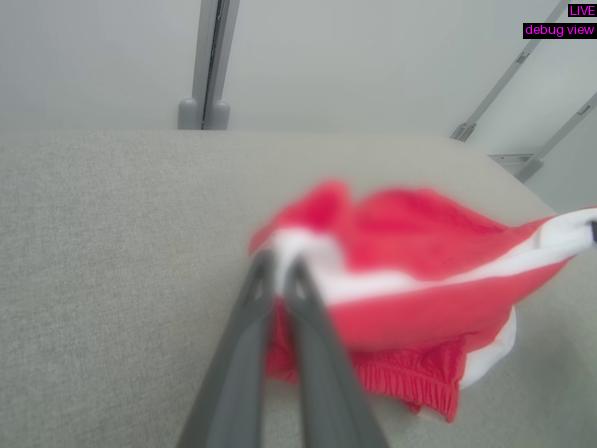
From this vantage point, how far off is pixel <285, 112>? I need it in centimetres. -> 76.4 cm
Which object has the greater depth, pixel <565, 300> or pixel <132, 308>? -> Pixel <565, 300>
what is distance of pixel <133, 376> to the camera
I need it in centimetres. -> 16.3 cm
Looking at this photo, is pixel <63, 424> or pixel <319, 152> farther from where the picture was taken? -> Pixel <319, 152>
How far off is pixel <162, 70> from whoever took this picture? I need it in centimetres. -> 55.3 cm
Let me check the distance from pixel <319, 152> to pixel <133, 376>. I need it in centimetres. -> 32.0 cm
